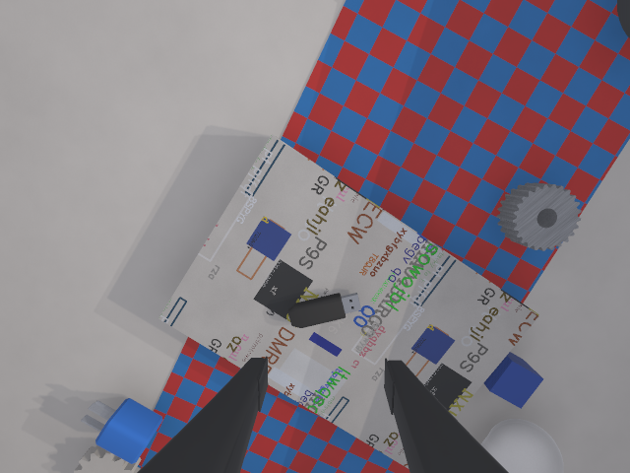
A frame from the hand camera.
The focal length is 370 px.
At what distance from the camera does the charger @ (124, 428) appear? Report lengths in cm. Depth: 28.2 centimetres.
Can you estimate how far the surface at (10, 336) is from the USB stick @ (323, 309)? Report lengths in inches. approx 10.4 inches
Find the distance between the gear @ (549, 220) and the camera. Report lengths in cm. That's 26.1 centimetres.
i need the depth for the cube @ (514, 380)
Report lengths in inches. Maybe 10.7 inches.
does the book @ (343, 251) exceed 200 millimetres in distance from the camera yes
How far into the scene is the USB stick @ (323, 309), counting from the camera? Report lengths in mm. About 256 millimetres from the camera.
